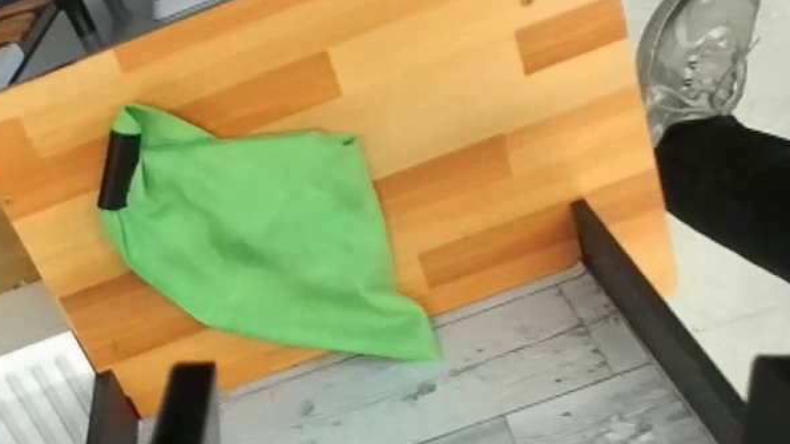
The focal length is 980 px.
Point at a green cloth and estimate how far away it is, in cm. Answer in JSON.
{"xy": [248, 227], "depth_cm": 56.7}
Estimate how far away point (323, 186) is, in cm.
56.1
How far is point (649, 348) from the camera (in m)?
0.528
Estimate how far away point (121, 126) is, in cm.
55.8
